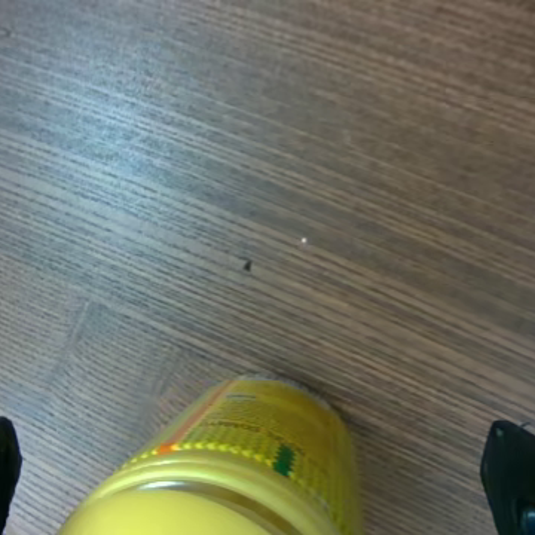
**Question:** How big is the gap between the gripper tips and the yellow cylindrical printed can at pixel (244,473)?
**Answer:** 0.5 inches

